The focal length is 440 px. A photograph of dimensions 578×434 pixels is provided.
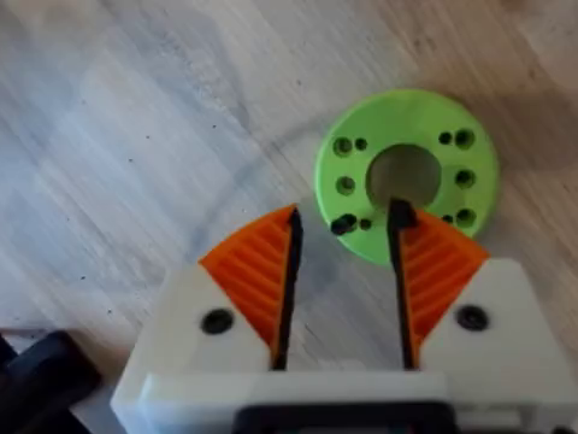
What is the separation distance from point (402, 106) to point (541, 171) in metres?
0.09

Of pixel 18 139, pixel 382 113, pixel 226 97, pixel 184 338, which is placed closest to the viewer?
pixel 184 338

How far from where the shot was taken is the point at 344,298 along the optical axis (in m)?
0.26

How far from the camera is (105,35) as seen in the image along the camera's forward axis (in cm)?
25.6

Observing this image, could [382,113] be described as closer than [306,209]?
Yes

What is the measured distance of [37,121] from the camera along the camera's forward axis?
0.27 meters

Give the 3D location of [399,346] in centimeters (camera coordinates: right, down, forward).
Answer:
(6.5, 7.6, 25.6)

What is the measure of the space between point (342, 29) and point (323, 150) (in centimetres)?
6.8

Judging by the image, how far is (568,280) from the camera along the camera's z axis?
0.760ft

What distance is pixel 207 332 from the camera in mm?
146

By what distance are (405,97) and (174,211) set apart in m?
0.15

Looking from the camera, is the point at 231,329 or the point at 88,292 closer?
the point at 231,329

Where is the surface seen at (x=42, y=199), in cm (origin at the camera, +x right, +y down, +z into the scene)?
(-14.7, -1.1, 28.1)

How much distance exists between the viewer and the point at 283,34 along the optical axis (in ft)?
0.78

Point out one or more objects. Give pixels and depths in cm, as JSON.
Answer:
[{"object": "green disc", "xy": [406, 175], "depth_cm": 22.7}]

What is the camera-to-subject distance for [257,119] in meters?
0.25

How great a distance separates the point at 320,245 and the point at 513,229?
0.11 m

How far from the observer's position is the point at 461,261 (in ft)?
0.55
